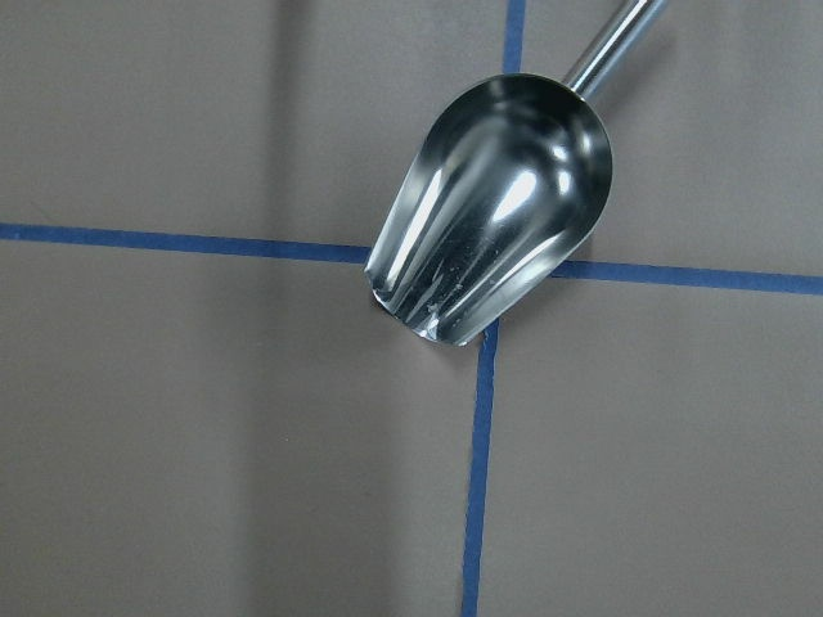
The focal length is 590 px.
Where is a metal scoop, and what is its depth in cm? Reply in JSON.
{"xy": [504, 192], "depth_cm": 31.3}
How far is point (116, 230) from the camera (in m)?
0.35
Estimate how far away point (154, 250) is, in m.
0.35
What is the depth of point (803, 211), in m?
0.32
